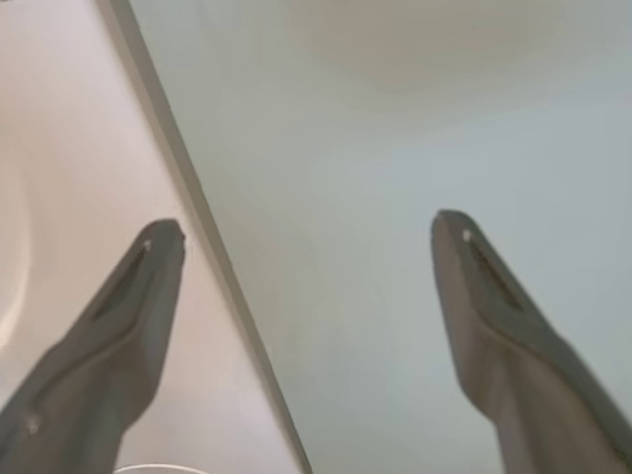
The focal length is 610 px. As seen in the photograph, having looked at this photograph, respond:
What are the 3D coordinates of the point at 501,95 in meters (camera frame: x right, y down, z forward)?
(0.078, -0.060, 0.251)

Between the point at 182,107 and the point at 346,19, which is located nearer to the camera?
the point at 346,19

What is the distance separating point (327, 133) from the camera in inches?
10.43

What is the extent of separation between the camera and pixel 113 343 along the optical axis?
8.1 cm

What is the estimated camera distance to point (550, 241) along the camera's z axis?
0.307 m

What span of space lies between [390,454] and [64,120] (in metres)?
0.315

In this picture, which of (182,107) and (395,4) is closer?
(395,4)

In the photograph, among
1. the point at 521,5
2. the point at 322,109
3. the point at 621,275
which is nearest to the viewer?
the point at 521,5

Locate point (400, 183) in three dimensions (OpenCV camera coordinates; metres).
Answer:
(0.039, -0.025, 0.283)

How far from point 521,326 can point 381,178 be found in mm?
205

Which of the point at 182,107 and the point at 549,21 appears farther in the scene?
the point at 182,107

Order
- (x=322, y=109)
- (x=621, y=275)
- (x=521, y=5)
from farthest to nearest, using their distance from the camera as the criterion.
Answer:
(x=621, y=275)
(x=322, y=109)
(x=521, y=5)

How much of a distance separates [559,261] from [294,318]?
144mm

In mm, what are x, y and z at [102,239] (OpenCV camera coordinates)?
(-110, 1, 310)

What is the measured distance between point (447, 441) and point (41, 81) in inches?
13.43

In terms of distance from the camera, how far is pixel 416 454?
0.442 m

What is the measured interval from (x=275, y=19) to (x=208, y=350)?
0.212 m

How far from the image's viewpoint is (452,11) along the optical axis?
8.92 inches

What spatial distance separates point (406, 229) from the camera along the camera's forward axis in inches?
11.90

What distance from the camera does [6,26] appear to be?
0.756 ft

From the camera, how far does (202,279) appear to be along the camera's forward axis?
12.97 inches

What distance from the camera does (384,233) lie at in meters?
0.305

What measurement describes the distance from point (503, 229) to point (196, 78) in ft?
0.541
